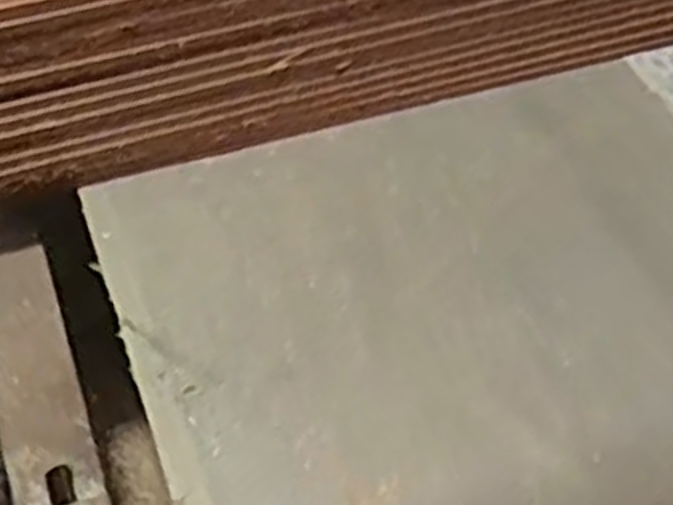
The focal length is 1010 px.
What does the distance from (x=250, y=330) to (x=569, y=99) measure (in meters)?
0.288

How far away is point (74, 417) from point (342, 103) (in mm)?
257

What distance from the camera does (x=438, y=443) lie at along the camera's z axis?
53.3 centimetres

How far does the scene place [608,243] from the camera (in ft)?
2.030

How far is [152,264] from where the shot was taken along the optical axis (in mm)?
592

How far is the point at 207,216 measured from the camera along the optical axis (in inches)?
24.06

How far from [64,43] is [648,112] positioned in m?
0.397

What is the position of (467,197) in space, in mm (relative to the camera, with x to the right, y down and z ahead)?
(82, -35, 633)

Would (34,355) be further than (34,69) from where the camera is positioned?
Yes

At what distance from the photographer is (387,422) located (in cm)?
54.4

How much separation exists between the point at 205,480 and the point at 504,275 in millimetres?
209

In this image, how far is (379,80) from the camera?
2.129 ft

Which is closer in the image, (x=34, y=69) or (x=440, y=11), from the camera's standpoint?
(x=34, y=69)

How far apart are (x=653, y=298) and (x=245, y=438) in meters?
0.251

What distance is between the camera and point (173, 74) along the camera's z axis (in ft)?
1.899

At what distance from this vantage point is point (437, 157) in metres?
0.649

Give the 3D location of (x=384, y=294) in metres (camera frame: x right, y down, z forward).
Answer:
(0.027, 0.024, 0.587)

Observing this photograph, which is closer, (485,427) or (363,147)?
(485,427)

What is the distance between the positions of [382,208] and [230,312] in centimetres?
11.8

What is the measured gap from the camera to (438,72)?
2.201 feet

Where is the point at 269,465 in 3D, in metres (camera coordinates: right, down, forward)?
(-0.034, 0.106, 0.520)
